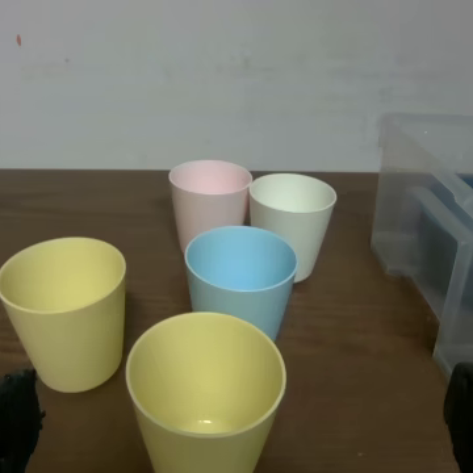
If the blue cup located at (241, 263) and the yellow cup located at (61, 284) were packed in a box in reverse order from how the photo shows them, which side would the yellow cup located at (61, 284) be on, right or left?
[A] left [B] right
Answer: [B] right
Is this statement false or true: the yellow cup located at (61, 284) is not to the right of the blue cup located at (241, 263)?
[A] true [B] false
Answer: [A] true
